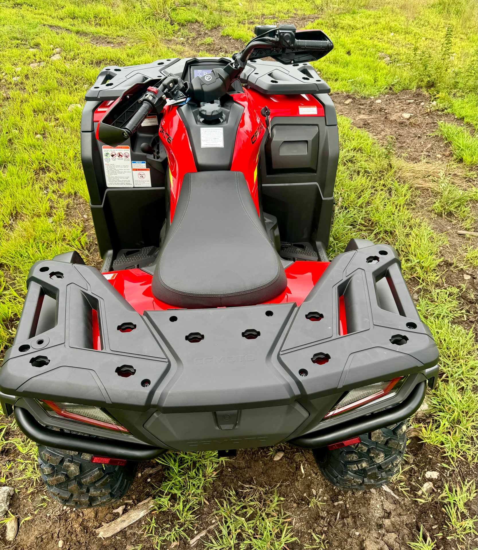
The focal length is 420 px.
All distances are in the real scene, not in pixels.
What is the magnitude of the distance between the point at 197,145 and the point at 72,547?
6.06 ft

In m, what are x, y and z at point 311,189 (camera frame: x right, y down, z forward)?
(0.47, -0.55, 2.68)

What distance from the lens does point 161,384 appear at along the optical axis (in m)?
1.17

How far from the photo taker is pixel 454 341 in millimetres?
2561

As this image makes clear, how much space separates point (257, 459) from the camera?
6.62 ft

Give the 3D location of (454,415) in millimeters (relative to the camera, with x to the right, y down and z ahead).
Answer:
(1134, 740, 2193)

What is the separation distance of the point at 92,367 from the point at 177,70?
2.18m

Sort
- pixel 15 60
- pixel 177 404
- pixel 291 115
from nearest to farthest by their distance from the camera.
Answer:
pixel 177 404, pixel 291 115, pixel 15 60

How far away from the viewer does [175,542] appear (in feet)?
5.76

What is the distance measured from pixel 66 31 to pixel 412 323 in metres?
7.58

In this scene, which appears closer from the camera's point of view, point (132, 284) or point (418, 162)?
point (132, 284)

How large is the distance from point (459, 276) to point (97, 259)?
269 centimetres

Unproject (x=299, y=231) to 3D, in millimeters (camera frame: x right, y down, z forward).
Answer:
(413, -299, 2852)

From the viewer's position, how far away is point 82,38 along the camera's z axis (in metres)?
6.54

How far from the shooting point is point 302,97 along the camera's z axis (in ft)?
8.88

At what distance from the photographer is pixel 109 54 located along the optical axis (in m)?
5.86

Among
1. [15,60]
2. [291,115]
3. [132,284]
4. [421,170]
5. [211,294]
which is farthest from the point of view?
[15,60]

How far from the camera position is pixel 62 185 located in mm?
3809

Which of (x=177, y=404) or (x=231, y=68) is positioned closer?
(x=177, y=404)

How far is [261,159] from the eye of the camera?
8.54ft

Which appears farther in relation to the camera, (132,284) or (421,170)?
(421,170)

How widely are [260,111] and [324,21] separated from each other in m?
6.30

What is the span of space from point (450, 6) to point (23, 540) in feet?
35.4
